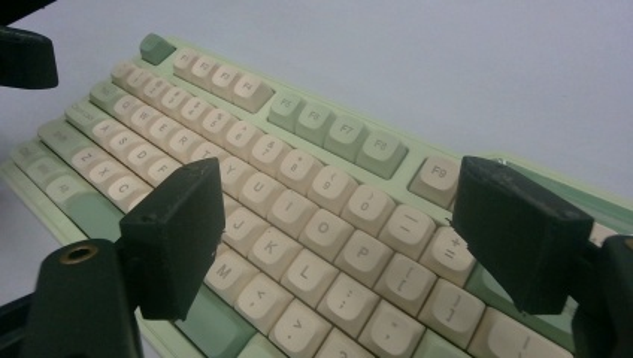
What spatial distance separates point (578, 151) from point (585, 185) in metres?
0.060

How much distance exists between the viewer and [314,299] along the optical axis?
0.123 metres

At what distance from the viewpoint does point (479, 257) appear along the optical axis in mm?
86

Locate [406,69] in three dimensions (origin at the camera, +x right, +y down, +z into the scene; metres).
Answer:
(0.065, -0.079, 0.233)

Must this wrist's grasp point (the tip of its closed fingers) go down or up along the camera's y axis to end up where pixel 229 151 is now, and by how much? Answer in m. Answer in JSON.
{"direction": "up", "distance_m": 0.021}

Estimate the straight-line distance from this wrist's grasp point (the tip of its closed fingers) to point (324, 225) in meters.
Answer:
0.028

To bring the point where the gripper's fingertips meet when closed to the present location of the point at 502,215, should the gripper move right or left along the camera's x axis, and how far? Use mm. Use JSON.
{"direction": "right", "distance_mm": 36}

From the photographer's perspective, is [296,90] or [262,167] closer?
[262,167]

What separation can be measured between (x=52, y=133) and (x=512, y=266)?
24.1 cm

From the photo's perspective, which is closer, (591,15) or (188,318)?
(188,318)

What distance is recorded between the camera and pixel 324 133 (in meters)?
0.160

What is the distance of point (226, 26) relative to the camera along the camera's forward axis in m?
0.296

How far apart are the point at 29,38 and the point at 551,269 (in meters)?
0.219

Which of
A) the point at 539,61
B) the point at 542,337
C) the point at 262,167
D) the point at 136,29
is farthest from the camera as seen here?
the point at 136,29

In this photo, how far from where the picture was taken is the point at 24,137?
0.793 ft

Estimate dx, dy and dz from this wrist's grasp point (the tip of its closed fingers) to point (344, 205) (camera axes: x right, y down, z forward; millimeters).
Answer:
(3, 5, 29)

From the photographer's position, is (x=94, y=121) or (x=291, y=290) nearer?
(x=291, y=290)

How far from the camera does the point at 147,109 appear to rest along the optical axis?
7.61 inches

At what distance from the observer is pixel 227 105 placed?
190mm

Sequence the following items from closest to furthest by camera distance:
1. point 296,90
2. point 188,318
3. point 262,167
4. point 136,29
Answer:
point 188,318
point 262,167
point 296,90
point 136,29

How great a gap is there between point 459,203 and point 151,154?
0.154m

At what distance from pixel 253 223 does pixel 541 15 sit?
0.269 metres

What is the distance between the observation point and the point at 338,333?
4.59 inches

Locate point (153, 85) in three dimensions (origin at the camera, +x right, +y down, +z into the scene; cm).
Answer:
(-10.1, -5.8, 20.1)

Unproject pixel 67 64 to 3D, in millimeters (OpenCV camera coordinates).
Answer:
(-225, -104, 293)

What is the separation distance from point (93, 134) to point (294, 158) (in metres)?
0.128

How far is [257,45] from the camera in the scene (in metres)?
0.272
